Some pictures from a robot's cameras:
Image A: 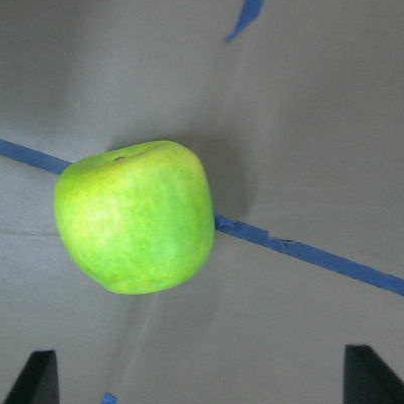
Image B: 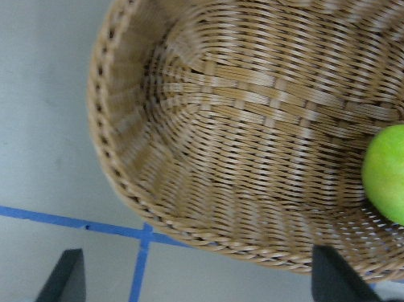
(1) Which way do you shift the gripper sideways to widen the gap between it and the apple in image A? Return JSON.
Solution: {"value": "right"}
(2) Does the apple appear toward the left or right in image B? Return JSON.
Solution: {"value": "right"}
